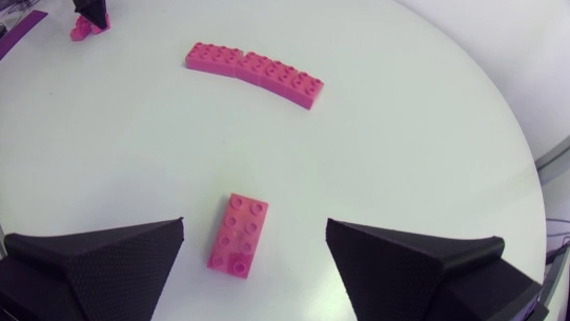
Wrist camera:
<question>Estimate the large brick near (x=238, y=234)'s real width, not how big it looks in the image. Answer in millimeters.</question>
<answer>32</answer>
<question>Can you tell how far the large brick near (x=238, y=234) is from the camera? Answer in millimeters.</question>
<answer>172</answer>
